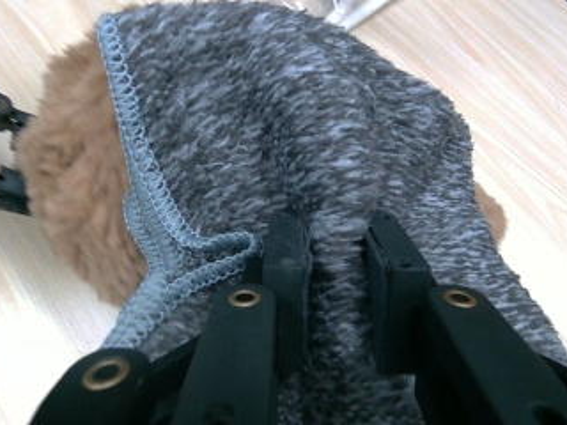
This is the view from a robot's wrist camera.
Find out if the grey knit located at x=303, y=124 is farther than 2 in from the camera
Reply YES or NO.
YES
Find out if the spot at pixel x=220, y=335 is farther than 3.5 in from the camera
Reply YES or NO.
NO
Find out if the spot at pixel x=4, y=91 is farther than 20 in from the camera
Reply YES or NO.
NO
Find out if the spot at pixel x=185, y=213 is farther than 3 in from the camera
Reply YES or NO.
YES
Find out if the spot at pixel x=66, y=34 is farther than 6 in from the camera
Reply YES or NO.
YES
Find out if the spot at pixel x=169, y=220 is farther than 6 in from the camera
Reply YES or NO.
NO
